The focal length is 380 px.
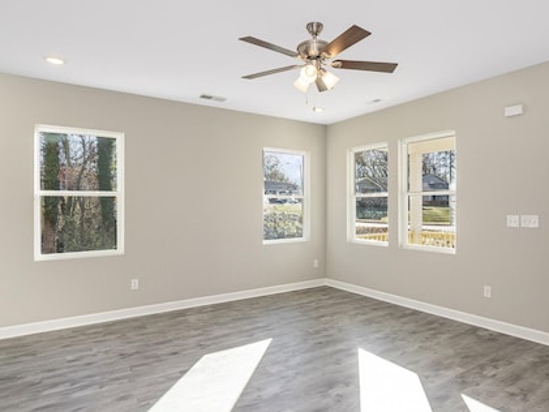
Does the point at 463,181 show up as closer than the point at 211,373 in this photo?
No

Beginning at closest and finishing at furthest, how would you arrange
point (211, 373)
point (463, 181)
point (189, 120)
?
point (211, 373) → point (463, 181) → point (189, 120)

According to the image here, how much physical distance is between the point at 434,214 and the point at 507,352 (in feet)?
6.39

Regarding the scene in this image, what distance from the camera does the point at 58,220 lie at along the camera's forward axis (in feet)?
15.1

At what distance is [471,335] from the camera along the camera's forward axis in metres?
3.71

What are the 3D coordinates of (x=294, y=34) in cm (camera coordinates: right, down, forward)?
(17, -137, 304)

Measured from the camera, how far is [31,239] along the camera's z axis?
4.39 m

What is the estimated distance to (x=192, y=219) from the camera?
5.27 m

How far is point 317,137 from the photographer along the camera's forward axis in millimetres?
6380

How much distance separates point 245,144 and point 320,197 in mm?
1604

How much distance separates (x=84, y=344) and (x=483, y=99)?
4936mm

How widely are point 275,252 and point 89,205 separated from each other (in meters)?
2.63

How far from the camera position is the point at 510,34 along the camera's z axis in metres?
2.92

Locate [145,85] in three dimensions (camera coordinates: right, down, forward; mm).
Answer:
(-1452, -1380, 4553)

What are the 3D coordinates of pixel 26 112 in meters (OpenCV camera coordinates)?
(-2.64, -1.00, 4.41)

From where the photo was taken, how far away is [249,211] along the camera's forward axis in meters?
5.73

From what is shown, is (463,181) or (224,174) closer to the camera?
(463,181)

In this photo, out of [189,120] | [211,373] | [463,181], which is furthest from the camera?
[189,120]

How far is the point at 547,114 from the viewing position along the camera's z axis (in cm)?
343

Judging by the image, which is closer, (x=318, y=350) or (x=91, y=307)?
(x=318, y=350)

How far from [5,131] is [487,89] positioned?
204 inches

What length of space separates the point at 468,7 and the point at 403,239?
317 centimetres

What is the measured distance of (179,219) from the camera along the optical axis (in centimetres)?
518
